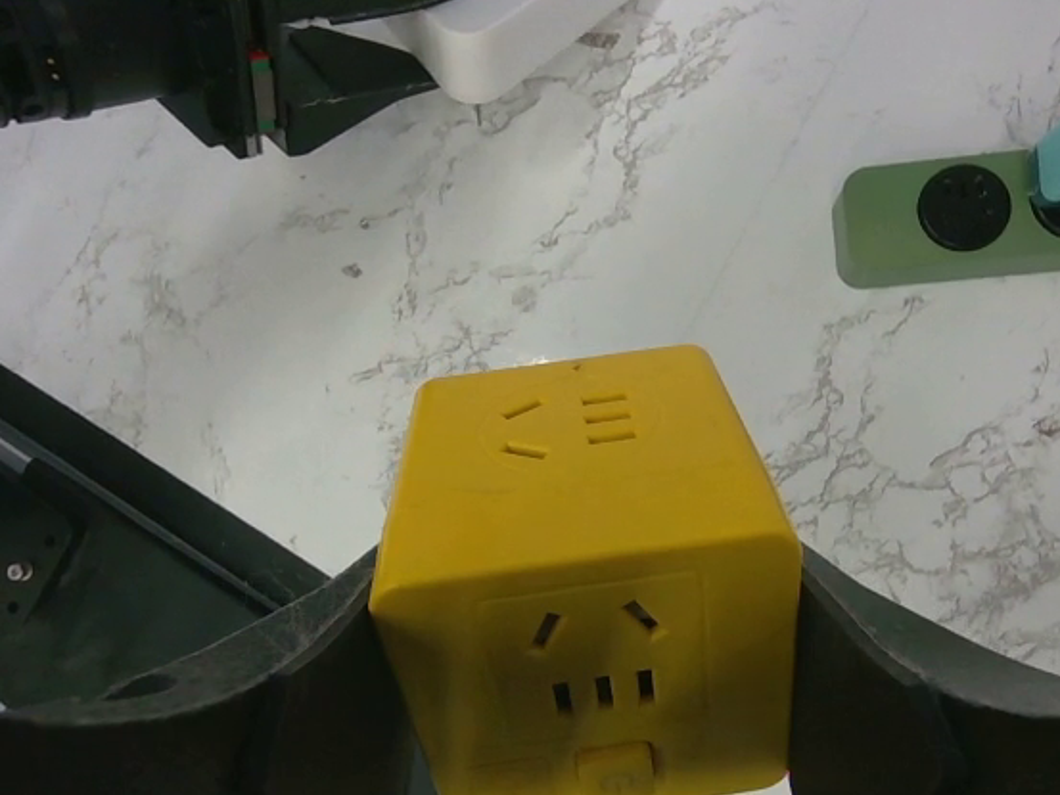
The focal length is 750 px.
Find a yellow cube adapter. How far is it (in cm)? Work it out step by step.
Position in the image: (585, 592)
Edges: (374, 620), (800, 552)
Size in pixels = √((800 − 374)² + (620 − 552)²) = 431 px
Actual size ≈ 5.8 cm
Depth = focal length × actual size ÷ size in pixels = 750 × 5.8 ÷ 431 = 10.1 cm
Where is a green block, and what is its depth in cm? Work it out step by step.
Position in the image: (884, 248)
Edges: (1022, 152), (1033, 271)
Size in pixels = √((1033 − 1022)² + (271 − 152)²) = 120 px
Actual size ≈ 4.9 cm
Depth = focal length × actual size ÷ size in pixels = 750 × 4.9 ÷ 120 = 30.6 cm
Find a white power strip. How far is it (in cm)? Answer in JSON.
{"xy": [483, 41], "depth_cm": 30.4}
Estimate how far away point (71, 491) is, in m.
0.398
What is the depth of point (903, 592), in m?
0.332
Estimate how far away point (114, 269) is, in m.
0.404
